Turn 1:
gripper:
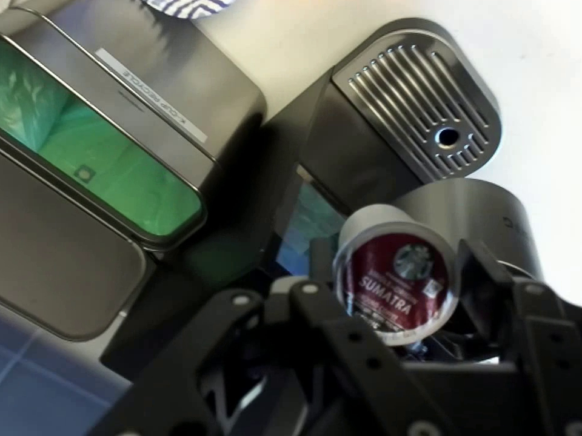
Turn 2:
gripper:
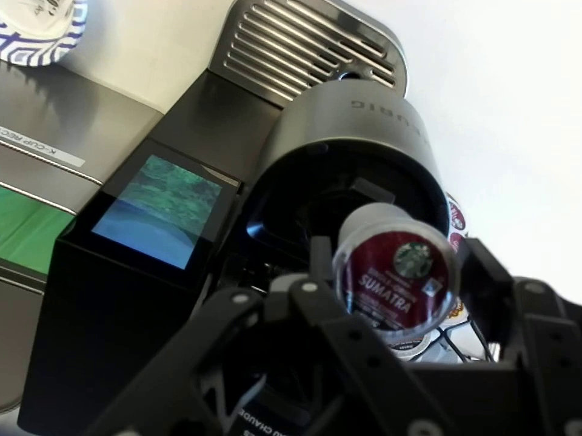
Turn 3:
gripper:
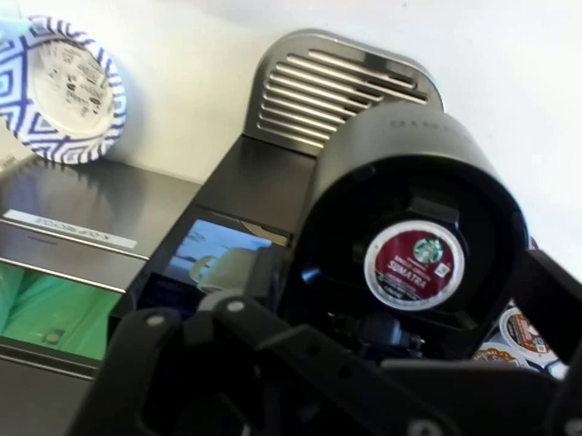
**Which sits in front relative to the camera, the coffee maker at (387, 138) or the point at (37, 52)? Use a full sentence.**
The nearer to the camera, of the coffee maker at (387, 138) and the point at (37, 52), is the coffee maker at (387, 138).

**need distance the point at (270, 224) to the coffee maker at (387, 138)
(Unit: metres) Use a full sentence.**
The vector from the point at (270, 224) to the coffee maker at (387, 138) has a length of 0.144m.

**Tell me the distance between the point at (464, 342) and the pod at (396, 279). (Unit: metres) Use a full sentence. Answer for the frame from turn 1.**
A straight line from the point at (464, 342) to the pod at (396, 279) would be 0.208m long.

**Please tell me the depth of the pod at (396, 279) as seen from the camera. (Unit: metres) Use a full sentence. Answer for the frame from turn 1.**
Seen from the camera, the pod at (396, 279) lies at a depth of 0.165m.

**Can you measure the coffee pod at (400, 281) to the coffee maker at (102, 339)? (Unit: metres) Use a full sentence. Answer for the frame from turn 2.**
As the crow flies, the coffee pod at (400, 281) to the coffee maker at (102, 339) is 0.212m.

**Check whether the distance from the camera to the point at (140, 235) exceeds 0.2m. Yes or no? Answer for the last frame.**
yes

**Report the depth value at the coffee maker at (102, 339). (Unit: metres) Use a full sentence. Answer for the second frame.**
The depth of the coffee maker at (102, 339) is 0.288m.

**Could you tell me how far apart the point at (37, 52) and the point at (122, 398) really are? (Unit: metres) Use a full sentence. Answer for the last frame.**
distance from the point at (37, 52) to the point at (122, 398) is roughly 0.523m

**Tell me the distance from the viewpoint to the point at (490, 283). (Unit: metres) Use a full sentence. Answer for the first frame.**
The range from the camera to the point at (490, 283) is 0.132m.

